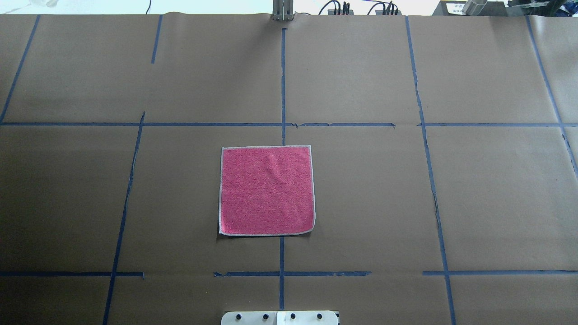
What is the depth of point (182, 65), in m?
0.965
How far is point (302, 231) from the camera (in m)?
0.788
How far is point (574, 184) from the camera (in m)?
0.842
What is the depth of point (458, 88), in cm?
94.3
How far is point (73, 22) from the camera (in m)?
1.021
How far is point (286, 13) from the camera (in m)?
0.997
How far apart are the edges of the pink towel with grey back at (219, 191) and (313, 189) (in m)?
0.247
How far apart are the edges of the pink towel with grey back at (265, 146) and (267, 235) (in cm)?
23.9
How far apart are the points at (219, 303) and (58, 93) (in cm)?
76.6
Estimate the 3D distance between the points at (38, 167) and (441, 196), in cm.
107.5
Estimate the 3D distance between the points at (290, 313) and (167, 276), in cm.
30.3
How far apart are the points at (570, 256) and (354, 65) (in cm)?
74.8
